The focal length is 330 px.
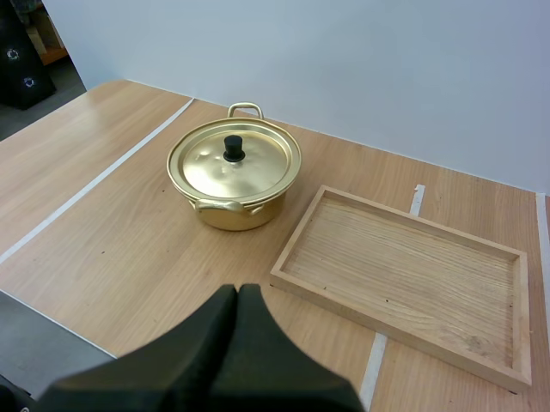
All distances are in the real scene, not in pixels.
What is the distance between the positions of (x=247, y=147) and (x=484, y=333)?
341 mm

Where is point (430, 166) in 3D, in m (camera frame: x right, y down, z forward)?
(0.244, -0.069, 0.530)

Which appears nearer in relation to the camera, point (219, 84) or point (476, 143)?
point (476, 143)

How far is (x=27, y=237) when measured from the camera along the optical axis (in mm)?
428

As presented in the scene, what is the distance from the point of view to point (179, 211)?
460 mm

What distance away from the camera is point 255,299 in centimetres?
10.5

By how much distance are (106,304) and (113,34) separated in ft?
1.755

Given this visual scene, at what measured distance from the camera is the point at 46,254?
411 mm

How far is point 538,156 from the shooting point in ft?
1.496

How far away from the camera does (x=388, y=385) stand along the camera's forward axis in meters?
0.314

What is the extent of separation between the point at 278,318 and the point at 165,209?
0.727 feet

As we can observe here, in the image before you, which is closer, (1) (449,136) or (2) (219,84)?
(1) (449,136)

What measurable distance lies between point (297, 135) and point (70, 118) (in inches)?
16.50

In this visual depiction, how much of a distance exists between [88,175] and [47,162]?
83 millimetres

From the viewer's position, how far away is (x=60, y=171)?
514 millimetres

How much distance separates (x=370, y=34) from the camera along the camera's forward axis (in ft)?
1.449

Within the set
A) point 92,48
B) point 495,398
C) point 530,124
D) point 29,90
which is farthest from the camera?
point 29,90

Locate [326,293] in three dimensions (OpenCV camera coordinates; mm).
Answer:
(52, 89, 354)

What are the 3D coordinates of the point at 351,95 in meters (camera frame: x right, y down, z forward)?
(0.116, -0.176, 0.514)

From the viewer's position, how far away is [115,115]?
0.617 m

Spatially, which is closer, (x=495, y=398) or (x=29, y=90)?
(x=495, y=398)

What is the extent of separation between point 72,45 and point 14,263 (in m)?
0.531

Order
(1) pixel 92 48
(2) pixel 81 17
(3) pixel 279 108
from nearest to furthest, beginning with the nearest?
1. (3) pixel 279 108
2. (2) pixel 81 17
3. (1) pixel 92 48
